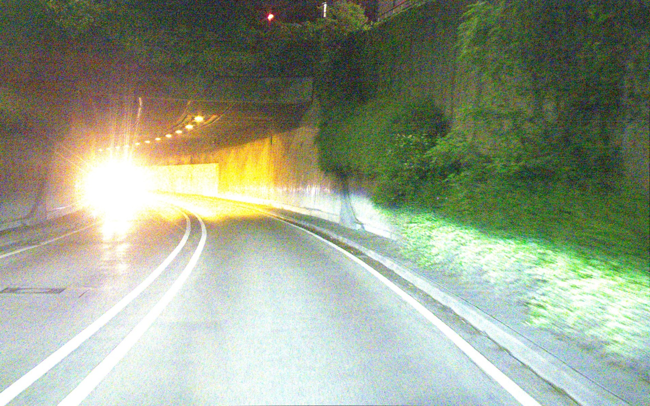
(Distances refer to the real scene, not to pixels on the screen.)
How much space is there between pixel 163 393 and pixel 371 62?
3340 cm

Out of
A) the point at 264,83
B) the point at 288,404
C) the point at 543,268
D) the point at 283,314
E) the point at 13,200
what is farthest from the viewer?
the point at 264,83

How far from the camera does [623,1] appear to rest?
46.2 feet

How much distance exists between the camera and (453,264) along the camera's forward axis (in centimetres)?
1740

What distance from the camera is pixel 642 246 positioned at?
908 cm

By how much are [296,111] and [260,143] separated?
15207 mm

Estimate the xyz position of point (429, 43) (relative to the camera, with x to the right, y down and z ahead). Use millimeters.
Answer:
(2767, -4015, 30104)

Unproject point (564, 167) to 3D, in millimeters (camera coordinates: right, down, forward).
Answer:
(2867, -370, 13775)

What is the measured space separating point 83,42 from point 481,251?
30.0m

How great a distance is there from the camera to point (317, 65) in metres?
47.1

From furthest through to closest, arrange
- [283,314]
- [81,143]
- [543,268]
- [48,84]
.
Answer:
[81,143] → [48,84] → [283,314] → [543,268]

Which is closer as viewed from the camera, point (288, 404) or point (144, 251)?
point (288, 404)

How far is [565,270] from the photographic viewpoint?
10899mm

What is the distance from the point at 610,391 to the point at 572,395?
31 cm

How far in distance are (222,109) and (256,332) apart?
152 feet

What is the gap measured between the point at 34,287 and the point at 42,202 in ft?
63.2

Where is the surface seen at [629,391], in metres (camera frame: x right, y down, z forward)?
(2.10, 1.31, 7.94)

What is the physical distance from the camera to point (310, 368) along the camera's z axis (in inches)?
369

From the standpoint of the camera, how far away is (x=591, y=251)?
1023 cm

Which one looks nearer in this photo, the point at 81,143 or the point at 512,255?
the point at 512,255

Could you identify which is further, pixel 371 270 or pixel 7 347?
pixel 371 270

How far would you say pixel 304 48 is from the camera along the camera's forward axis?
48213mm

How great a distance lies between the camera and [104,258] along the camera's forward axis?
21.0 metres
